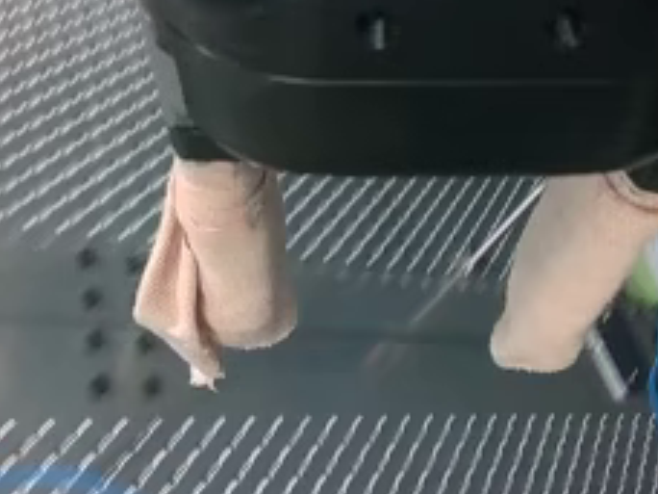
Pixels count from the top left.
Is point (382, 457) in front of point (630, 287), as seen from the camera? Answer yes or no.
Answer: Yes
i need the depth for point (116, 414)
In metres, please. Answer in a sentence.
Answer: Measured from the camera, point (116, 414) is 0.499 metres away.
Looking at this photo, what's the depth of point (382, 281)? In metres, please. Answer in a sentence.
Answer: Point (382, 281) is at a depth of 0.679 metres.
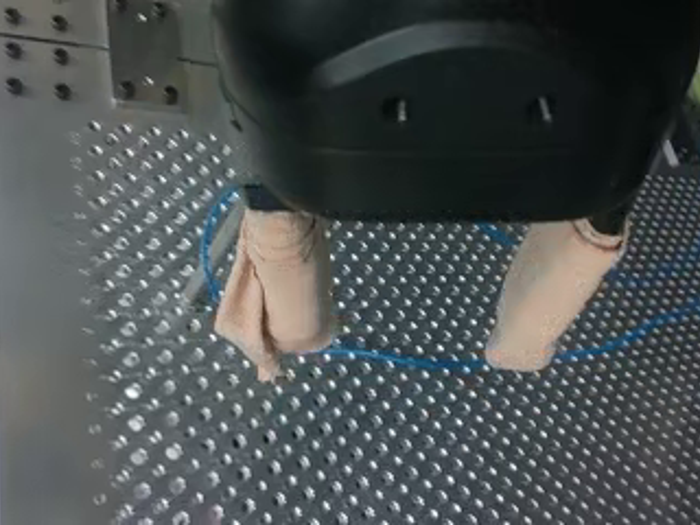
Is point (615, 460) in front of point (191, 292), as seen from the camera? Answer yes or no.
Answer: No
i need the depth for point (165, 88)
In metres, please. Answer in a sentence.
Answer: Measured from the camera, point (165, 88) is 0.508 metres away.
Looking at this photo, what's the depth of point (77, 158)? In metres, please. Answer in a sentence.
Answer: Point (77, 158) is at a depth of 0.462 metres.
